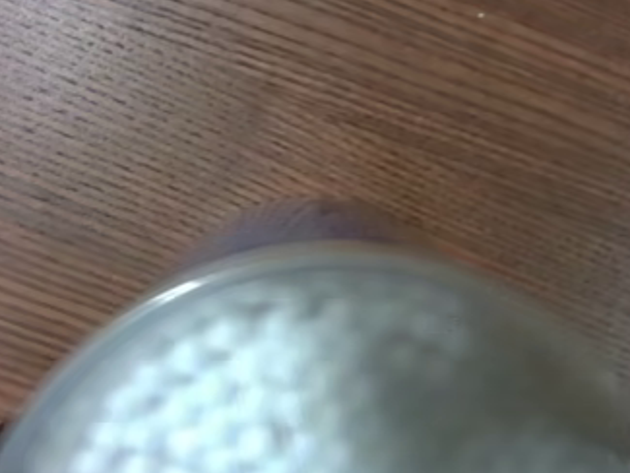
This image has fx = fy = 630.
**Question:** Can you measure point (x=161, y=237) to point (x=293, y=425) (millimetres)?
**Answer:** 87 mm

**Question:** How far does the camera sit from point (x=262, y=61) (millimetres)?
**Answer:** 148 mm

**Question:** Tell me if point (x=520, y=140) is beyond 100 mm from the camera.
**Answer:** yes

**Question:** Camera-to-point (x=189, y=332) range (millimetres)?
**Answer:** 77 mm

